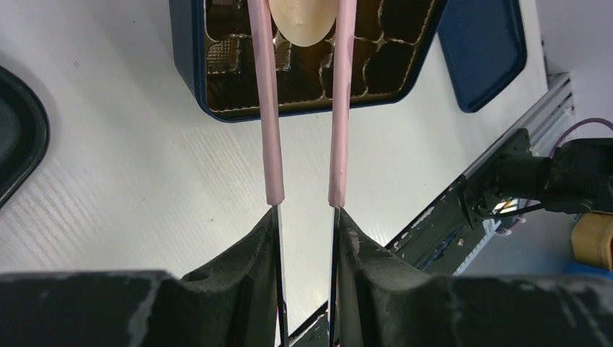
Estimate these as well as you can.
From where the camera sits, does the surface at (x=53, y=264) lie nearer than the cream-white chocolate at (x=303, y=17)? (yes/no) No
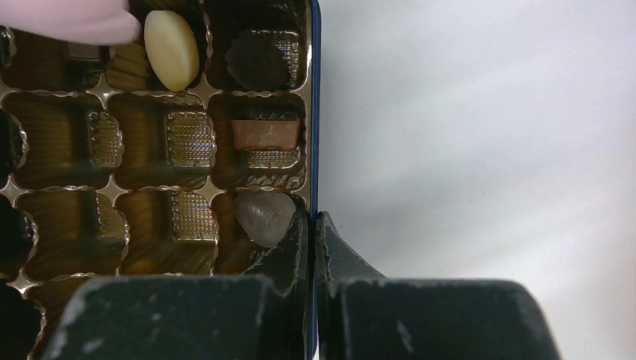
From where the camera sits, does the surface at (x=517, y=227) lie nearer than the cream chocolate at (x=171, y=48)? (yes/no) No
